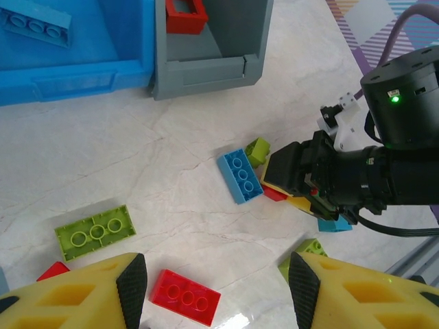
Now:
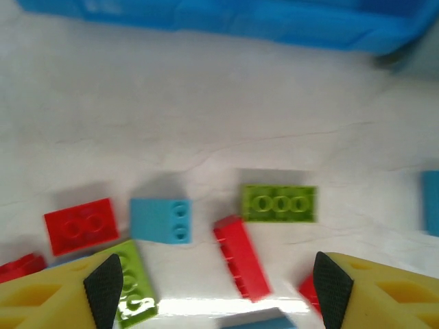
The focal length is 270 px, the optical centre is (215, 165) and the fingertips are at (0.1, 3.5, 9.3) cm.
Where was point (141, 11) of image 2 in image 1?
out of view
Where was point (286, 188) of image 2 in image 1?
[99, 216]
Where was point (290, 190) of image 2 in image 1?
[104, 216]
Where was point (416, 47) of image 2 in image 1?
[156, 77]
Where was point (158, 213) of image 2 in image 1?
out of view
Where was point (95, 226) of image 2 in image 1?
out of view
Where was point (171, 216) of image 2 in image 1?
out of view
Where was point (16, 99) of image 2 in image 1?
out of view
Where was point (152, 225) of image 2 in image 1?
out of view
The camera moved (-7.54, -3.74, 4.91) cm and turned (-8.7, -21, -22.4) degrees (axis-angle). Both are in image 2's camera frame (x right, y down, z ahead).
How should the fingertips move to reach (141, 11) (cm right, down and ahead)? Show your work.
Same point in image 1: out of view, so can't triangulate
Estimated depth ≈ 19.6 cm
Right of the camera = (x - centre x) · depth / focal length = (141 - 215) · 19.6 / 270 = -5.4 cm
Down from the camera = (y - centre y) · depth / focal length = (11 - 165) · 19.6 / 270 = -11.2 cm
From the fingertips = (right, down, depth) - fingertips = (-5.4, -11.2, 19.6) - (0.1, 3.5, 9.3) = (-5.5, -14.7, 10.3) cm
Would the fingertips close on that exact spot? no
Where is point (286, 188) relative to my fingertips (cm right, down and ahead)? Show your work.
Same point in image 1: (99, 216)
Lens distortion: small
With the camera's turn undone = (99, 216) rotated by (8.7, 21, 22.4) degrees = (201, 147)
Shift in x = 201 - 286 = -85 px
Pixels from centre = 201 - 215 = -14 px
Depth = (focal length · move right - pixels from centre · move ahead) / shift = (270 · (-7.54) - (-14) · 4.91) / (-85) = (-2035.8 - (-68.74)) / (-85) = -1967.06 / (-85) = 23.1 cm
Right of the camera = (x - centre x) · depth / focal length = (286 - 215) · 23.1 / 270 = 6.1 cm
Down from the camera = (y - centre y) · depth / focal length = (188 - 165) · 23.1 / 270 = 2.0 cm
From the fingertips = (right, down, depth) - fingertips = (6.1, 2.0, 23.1) - (0.1, 3.5, 9.3) = (6.0, -1.5, 13.8) cm
Would the fingertips close on that exact spot? no
